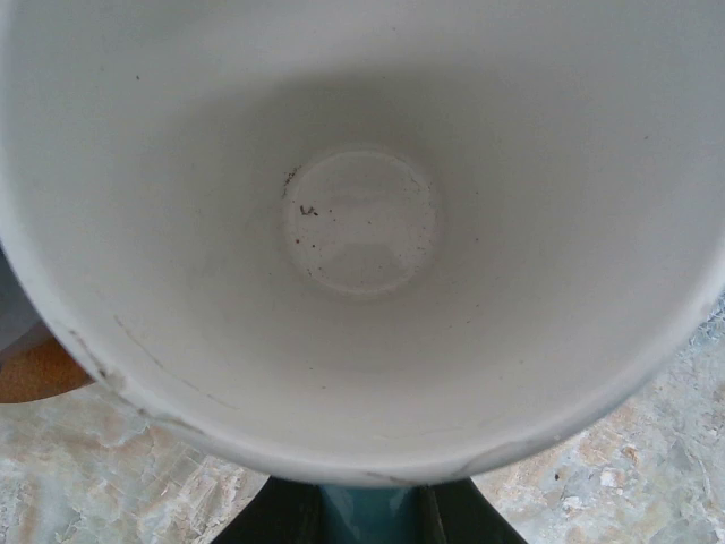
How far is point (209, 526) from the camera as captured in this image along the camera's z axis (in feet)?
0.487

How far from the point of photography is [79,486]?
0.481ft

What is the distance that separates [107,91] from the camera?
0.237 ft

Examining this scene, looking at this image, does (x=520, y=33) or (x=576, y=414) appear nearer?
(x=576, y=414)

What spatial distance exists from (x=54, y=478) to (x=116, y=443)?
2.2 cm

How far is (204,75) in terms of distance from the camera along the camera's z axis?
0.094 meters

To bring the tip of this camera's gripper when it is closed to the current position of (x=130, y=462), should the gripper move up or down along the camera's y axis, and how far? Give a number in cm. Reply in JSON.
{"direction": "down", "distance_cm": 3.1}

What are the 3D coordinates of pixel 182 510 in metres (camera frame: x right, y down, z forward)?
(-0.060, 0.080, 0.148)

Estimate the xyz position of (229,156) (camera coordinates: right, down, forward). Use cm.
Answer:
(-3.3, -2.9, 11.1)

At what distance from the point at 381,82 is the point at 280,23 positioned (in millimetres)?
32

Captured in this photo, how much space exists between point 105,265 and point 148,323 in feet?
0.035

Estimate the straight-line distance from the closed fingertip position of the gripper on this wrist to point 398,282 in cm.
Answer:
6.2

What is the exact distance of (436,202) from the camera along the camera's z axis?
0.478 feet

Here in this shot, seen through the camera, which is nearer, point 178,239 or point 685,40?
point 685,40

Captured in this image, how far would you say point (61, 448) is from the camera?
0.147 meters

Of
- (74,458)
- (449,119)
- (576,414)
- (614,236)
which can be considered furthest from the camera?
(74,458)

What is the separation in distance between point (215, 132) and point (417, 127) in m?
0.059

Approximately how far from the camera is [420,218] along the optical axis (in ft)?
0.489

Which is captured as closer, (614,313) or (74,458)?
(614,313)

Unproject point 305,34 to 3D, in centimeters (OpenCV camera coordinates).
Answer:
(-1.3, -5.7, 10.5)

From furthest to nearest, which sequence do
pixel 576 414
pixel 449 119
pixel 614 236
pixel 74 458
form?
pixel 74 458 > pixel 449 119 > pixel 614 236 > pixel 576 414

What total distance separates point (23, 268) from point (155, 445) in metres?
0.121

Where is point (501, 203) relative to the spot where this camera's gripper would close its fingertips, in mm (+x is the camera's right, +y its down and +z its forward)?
(33, -50, 13)

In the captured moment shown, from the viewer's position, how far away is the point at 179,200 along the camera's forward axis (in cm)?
9.2

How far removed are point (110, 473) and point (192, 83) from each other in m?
0.130

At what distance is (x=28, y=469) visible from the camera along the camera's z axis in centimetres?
14.6

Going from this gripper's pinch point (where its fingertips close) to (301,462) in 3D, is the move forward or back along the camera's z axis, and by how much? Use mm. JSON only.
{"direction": "back", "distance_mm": 51}
